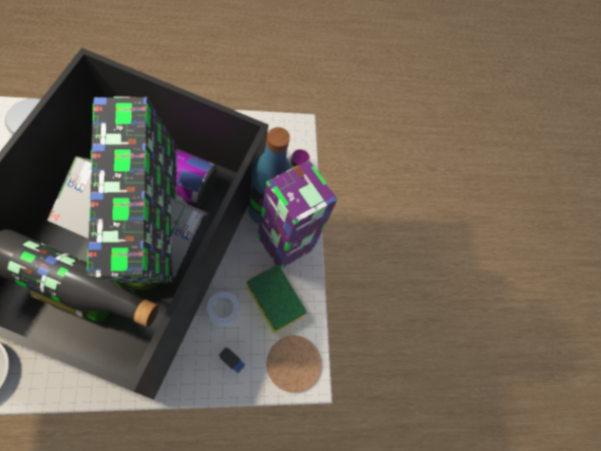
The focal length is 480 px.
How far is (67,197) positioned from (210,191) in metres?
0.242

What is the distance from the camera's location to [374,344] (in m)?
1.722

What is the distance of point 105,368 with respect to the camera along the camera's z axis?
698 mm

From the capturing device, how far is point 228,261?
790mm

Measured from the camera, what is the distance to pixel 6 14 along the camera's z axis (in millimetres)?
2047

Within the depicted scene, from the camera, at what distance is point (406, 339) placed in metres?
1.746

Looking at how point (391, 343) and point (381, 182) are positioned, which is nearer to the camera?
point (391, 343)

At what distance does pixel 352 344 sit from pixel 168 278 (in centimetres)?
121.0

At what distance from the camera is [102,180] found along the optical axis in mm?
503

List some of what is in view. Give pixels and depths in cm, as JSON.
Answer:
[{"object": "box", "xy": [294, 213], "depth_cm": 61.8}, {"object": "sponge", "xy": [275, 298], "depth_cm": 74.9}]

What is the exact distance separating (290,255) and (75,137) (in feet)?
1.297

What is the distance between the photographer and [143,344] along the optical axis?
2.357 ft

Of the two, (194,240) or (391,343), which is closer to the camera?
(194,240)

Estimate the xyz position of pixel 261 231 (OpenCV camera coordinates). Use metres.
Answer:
(-0.063, 0.009, 0.772)

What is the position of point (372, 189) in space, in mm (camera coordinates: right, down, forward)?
(297, -149, 1971)

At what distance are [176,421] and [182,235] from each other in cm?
111.5

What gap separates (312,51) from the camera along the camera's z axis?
2211 millimetres

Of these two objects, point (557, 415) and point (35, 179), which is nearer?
point (35, 179)
